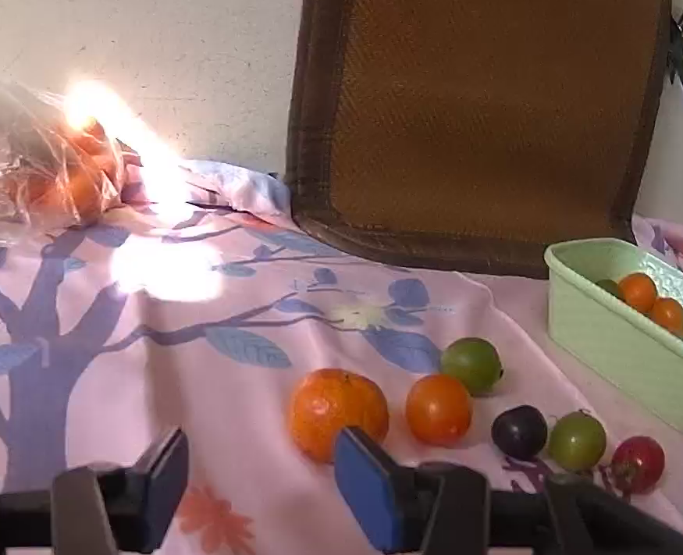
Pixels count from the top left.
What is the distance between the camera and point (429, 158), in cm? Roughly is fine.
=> about 49 cm
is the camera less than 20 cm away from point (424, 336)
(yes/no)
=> no
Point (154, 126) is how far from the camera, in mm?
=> about 425 mm
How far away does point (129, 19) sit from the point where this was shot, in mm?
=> about 376 mm
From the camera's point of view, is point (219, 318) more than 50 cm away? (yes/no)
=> no
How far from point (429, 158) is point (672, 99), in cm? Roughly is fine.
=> about 33 cm
